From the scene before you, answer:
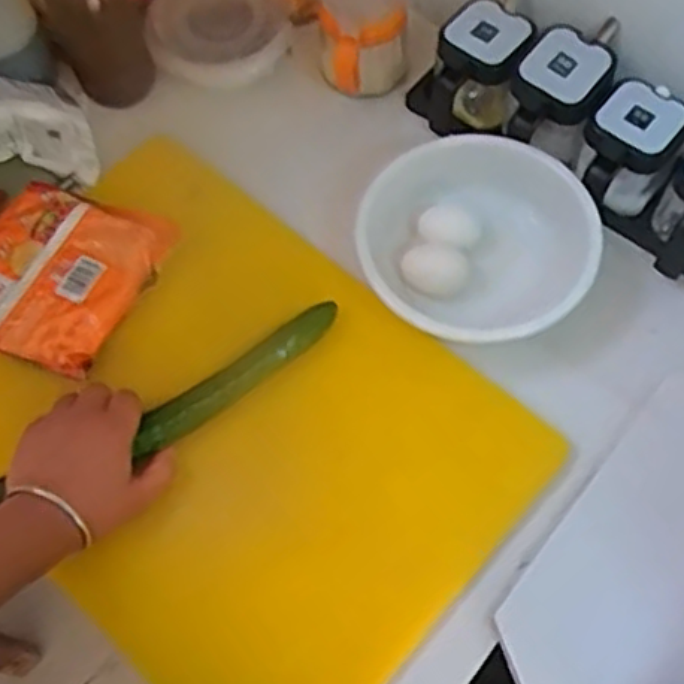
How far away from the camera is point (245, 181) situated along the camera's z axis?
89.7 centimetres

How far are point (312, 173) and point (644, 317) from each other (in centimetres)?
35.8

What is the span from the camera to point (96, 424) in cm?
64.1

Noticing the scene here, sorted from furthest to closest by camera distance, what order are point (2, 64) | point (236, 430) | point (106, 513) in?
point (2, 64), point (236, 430), point (106, 513)

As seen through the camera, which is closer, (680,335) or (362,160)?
(680,335)

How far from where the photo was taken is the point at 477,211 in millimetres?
741

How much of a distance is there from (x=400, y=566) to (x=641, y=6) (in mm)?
498

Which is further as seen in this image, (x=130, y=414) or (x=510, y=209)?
(x=510, y=209)

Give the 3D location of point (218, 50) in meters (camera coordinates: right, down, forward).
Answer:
(-0.118, -0.279, 0.832)

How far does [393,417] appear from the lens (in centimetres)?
70.5

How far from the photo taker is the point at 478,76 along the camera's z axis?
758mm

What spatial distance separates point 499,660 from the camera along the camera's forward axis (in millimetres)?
625

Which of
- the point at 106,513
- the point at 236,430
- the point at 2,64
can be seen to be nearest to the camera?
the point at 106,513

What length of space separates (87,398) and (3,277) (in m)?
0.135

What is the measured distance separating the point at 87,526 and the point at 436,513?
10.43 inches

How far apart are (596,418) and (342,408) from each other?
199 millimetres

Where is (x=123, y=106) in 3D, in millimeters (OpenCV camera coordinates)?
(-220, -236, 877)

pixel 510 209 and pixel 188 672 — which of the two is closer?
pixel 188 672

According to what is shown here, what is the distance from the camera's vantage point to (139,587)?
0.662 meters

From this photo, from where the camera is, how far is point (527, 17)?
763mm

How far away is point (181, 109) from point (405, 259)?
0.917ft

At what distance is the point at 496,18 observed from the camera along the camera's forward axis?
0.755 m

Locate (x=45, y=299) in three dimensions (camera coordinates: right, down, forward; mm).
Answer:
(-236, -34, 700)
